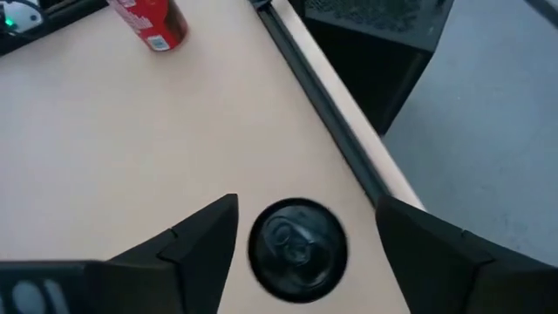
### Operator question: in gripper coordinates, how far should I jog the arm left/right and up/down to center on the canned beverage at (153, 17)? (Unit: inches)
left by 6.4 and up by 3.7

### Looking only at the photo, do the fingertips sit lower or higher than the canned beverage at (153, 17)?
lower

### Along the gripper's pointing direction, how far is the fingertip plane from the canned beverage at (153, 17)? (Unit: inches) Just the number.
10.7

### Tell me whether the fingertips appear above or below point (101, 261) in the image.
above

